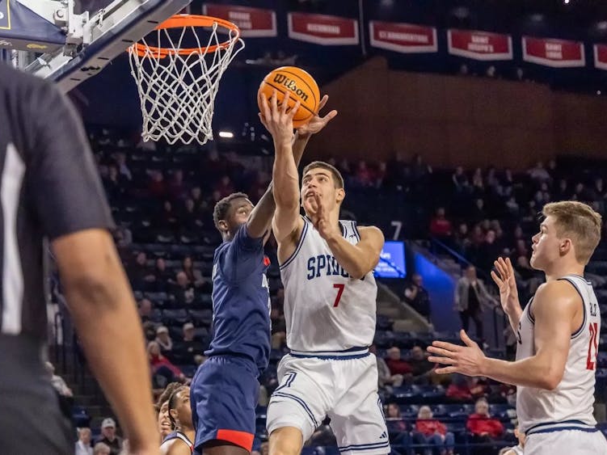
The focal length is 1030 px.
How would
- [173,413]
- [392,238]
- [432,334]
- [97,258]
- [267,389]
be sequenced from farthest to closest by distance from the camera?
[392,238], [432,334], [267,389], [173,413], [97,258]

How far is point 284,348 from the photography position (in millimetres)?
14403

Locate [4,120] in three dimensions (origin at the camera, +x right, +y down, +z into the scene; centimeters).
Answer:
(-54, -20, 189)

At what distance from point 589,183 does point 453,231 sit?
171 inches

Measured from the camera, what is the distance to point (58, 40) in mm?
6164

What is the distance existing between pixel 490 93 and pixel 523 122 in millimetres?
1057

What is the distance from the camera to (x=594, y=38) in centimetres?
2379

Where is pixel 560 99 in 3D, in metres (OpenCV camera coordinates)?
(6.04, -3.00, 24.06)

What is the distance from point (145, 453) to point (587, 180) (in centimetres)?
2194

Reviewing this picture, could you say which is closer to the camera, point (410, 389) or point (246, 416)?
point (246, 416)

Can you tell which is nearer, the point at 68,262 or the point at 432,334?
the point at 68,262

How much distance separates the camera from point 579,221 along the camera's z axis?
16.0 ft

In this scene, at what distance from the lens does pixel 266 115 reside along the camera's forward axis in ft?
16.7

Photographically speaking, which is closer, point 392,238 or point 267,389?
point 267,389

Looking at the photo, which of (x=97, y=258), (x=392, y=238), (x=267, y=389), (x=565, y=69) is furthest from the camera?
(x=565, y=69)

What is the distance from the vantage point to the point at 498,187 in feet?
70.3

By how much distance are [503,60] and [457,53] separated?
136cm

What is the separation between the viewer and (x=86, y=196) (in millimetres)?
1897

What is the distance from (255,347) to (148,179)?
12832mm

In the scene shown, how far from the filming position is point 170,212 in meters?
17.3

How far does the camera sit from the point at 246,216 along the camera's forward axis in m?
5.96

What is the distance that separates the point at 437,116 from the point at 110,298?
71.3 feet

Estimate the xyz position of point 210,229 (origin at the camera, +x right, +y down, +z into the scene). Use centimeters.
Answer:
(-158, 3, 1761)
